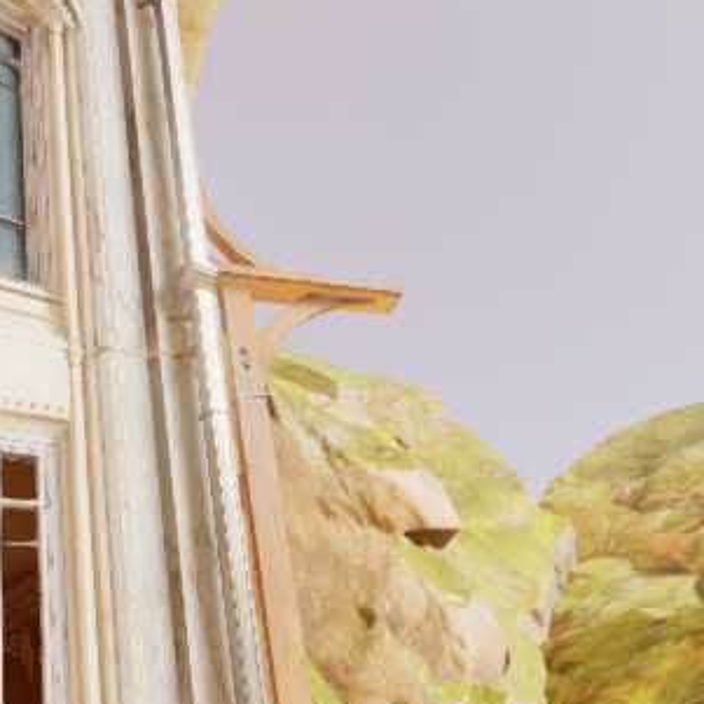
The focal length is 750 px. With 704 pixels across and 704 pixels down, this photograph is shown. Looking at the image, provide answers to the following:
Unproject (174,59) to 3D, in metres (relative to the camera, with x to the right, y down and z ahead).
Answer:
(-1.40, -2.35, 7.13)

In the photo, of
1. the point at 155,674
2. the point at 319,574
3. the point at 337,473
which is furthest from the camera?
the point at 337,473

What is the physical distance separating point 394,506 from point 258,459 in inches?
216

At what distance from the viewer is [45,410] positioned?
520cm

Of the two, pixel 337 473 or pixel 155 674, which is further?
pixel 337 473

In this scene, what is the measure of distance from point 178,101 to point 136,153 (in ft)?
2.00

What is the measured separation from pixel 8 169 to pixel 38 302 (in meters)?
1.29

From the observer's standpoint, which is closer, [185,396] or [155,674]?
[155,674]

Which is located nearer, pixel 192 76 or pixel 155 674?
pixel 155 674

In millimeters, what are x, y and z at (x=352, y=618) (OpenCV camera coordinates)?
(7, 3513, 9496)

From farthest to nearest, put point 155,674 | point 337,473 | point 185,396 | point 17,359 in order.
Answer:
point 337,473 → point 185,396 → point 17,359 → point 155,674

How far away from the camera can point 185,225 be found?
20.4 ft

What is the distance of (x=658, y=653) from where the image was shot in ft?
30.9

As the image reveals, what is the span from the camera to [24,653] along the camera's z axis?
9111mm

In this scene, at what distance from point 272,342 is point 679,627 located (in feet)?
24.9

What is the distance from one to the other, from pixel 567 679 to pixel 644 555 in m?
6.51

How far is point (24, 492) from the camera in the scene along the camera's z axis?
731 cm

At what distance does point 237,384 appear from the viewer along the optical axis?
639 centimetres

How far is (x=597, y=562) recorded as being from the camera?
53.2 ft

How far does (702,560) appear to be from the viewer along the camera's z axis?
1469 cm

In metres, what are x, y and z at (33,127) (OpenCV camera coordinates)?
(-2.35, -1.63, 6.63)

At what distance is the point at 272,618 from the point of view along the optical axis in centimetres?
539

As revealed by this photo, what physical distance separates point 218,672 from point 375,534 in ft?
19.0
